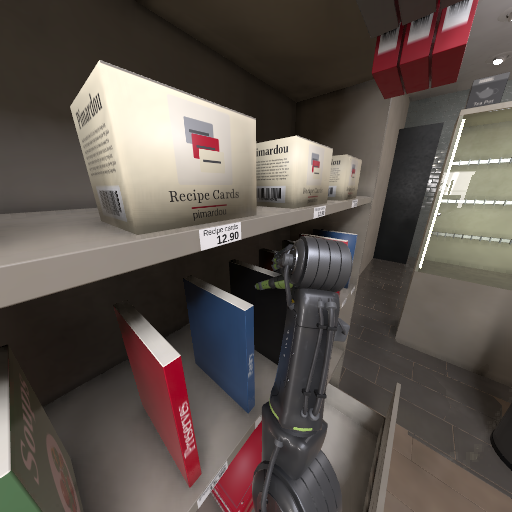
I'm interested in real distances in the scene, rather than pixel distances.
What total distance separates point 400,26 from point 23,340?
93.7cm

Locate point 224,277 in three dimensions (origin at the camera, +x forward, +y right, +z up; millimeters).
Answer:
(755, -122, -83)

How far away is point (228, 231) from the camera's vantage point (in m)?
0.225

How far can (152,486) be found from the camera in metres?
0.303

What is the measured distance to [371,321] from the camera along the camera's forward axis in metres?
2.042

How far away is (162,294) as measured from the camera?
57.2 centimetres

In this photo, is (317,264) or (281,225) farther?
(281,225)

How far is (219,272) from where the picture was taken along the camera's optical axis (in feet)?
2.394

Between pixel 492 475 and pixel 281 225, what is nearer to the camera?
pixel 281 225

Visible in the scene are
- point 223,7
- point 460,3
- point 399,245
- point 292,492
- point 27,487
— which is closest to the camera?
point 27,487

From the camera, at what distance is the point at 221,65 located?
565 mm

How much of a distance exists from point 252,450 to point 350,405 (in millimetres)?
769

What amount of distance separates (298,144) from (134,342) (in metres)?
0.412

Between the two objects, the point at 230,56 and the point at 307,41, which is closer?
the point at 307,41

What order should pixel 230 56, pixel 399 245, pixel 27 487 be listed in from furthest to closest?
pixel 399 245, pixel 230 56, pixel 27 487

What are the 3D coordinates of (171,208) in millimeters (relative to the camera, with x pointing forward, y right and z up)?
(188, -82, 46)

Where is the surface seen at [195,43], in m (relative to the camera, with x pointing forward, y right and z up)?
(0.499, -0.155, 0.545)

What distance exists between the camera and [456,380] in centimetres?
141.7

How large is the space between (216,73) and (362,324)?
7.364 ft

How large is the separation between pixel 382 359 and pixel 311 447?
70.62 inches

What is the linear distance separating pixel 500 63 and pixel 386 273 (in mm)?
2732

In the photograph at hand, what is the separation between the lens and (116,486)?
304mm

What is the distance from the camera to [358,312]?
2189 mm
